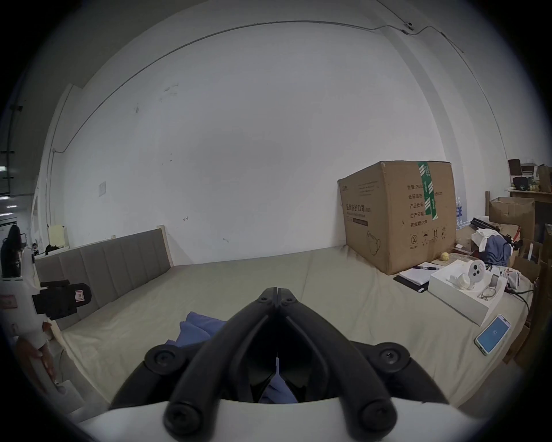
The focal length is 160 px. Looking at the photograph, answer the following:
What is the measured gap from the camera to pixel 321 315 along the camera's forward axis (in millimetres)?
449

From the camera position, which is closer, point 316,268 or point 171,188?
point 316,268

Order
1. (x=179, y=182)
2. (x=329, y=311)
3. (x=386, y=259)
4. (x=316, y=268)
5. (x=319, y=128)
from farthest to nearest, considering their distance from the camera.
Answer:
(x=179, y=182), (x=319, y=128), (x=316, y=268), (x=386, y=259), (x=329, y=311)

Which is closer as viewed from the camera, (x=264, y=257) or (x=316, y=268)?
(x=316, y=268)

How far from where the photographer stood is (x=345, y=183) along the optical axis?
1.01 meters

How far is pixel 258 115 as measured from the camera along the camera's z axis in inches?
44.59

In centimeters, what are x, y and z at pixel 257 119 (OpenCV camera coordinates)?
(-14.3, -80.6, 113.7)

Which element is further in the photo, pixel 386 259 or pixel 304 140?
pixel 304 140

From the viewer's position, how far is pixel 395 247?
0.58 meters

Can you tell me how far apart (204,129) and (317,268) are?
4.477ft

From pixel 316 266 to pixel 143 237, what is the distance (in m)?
1.23

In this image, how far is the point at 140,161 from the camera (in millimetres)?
1212

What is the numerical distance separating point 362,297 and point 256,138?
3.981ft

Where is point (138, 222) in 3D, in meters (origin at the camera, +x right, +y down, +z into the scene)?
(-1.378, 0.015, 1.269)

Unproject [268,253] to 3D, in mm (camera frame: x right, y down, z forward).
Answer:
(-59, 247, 1234)

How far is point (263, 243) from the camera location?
1228 mm

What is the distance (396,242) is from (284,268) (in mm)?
610

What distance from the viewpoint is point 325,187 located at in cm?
116.6

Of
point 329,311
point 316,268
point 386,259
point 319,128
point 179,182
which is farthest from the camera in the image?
point 179,182

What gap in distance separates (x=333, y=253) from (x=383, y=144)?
1.00 metres

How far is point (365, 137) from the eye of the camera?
109.4 cm

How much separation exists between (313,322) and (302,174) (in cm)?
118.0

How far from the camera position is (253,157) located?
3.841 feet
